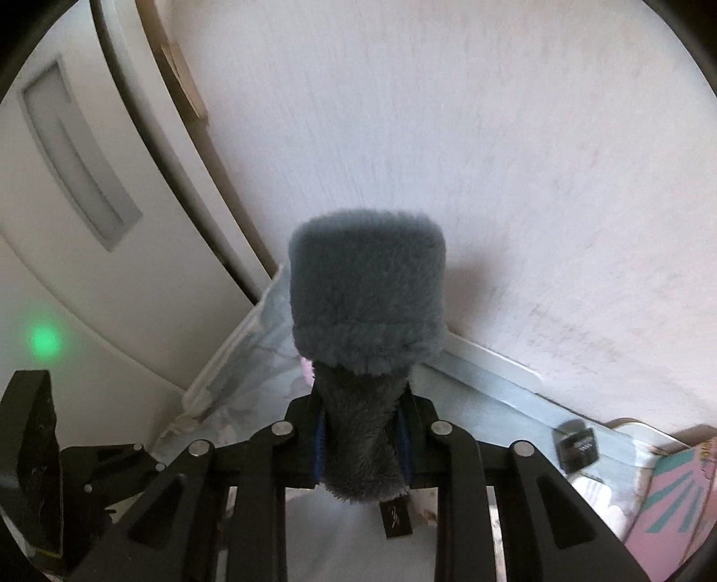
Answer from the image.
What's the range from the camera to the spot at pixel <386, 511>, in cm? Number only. 16.4
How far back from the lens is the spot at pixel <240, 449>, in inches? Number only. 2.6
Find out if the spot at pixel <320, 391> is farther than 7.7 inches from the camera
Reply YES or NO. NO
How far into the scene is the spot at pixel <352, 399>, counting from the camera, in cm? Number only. 8.4
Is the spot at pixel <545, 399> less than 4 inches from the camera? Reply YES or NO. NO
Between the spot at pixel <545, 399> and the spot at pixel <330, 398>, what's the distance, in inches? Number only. 8.1
